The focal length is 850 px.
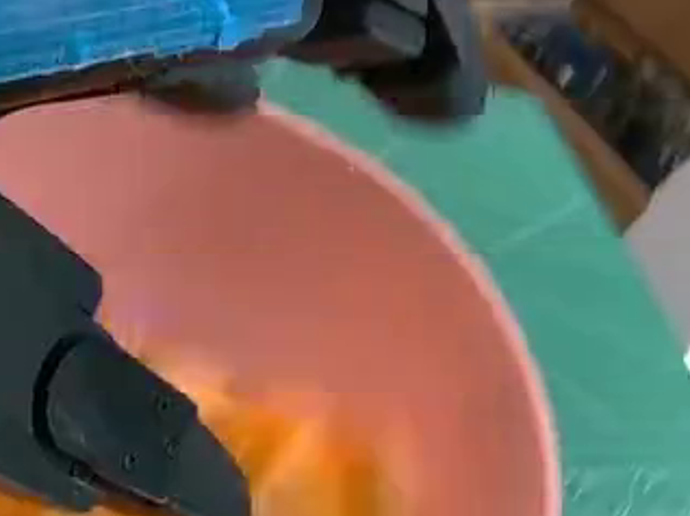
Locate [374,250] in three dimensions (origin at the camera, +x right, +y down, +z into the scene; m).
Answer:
(0.009, -0.003, 0.256)

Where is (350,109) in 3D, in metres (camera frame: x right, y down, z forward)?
(0.003, -0.079, 0.447)

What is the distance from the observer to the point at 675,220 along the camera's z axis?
3.124 feet

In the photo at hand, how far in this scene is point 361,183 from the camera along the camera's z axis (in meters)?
0.254

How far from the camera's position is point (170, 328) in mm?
266

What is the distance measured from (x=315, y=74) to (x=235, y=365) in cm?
23.2

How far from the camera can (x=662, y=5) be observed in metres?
1.682

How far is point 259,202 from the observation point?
0.259 meters

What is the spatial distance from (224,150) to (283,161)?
1.8 cm

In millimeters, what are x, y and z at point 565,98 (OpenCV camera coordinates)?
(414, -302, 1598)

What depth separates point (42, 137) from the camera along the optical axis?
0.228 m

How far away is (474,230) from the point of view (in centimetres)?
42.1

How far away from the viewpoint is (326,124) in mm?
430

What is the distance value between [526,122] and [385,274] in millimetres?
289

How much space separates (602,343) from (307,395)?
0.191 m

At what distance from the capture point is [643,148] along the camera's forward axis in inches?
60.85

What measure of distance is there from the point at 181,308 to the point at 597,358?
0.210 metres
